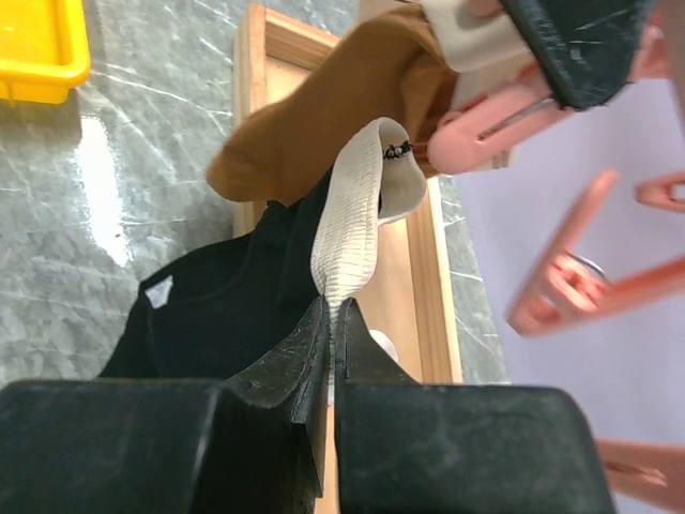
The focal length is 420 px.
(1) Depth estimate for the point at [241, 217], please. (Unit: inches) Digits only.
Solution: 15.6
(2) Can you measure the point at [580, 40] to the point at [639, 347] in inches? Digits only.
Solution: 18.8
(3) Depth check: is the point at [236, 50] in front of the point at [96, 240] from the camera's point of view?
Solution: No.
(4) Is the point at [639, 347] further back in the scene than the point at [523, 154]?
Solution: No.
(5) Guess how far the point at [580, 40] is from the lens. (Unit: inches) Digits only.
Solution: 3.9
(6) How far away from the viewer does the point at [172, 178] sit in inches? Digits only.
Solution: 15.2
